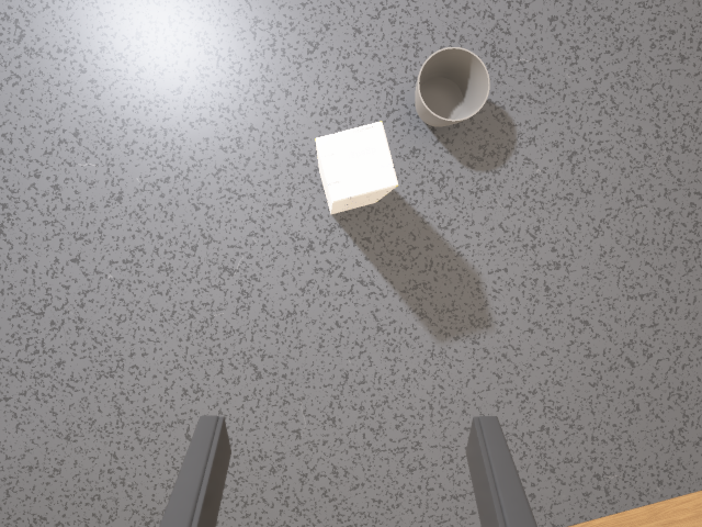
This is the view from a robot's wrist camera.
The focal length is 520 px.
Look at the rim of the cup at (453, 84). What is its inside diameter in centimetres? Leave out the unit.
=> 5.0
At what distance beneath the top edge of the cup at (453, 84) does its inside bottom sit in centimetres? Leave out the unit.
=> 4.6
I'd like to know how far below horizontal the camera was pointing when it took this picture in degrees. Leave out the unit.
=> 86
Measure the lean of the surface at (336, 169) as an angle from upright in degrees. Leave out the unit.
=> 90
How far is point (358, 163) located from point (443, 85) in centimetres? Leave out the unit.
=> 17.1
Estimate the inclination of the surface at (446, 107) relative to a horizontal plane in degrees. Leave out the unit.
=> 0
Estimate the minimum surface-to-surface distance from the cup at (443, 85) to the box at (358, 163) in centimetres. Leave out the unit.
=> 4.9
